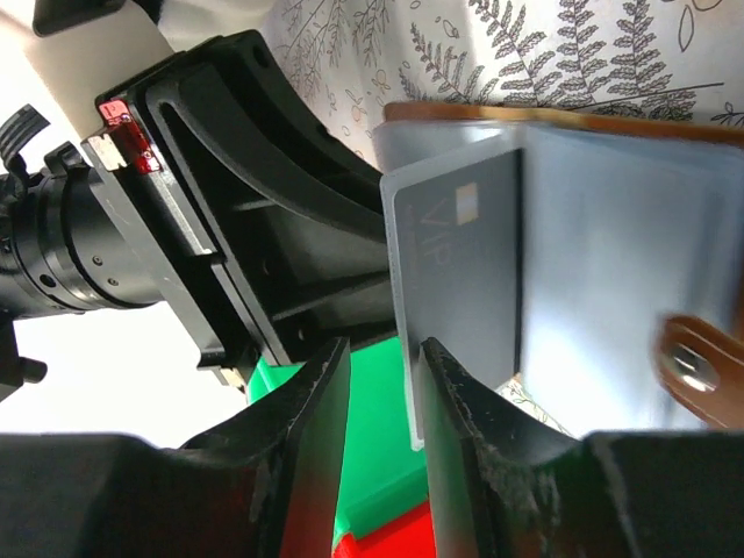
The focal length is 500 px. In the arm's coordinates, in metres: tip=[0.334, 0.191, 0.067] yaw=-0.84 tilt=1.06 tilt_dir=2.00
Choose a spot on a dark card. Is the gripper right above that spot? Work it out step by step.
Dark card: at (464, 267)
Spot straight below the gripper: (473, 310)
Offset right in the image ≈ -0.001 m
Offset up in the image ≈ 0.017 m
Image right, in the arm's axes = (cos(yaw), sin(yaw)) = (cos(-0.84), sin(-0.84)) = (0.667, -0.745)
Image up, in the arm's axes = (-sin(yaw), cos(yaw)) = (0.745, 0.667)
Move = offset right × image right + offset up × image up = -0.001 × (0.667, -0.745) + 0.017 × (0.745, 0.667) = (0.012, 0.012) m
Goal = tip + move = (0.334, 0.191) + (0.012, 0.012) = (0.346, 0.203) m
Distance to move = √(0.012² + 0.012²) = 0.017 m
Lined up (within 0.02 m)? 0.017 < 0.02, so yes
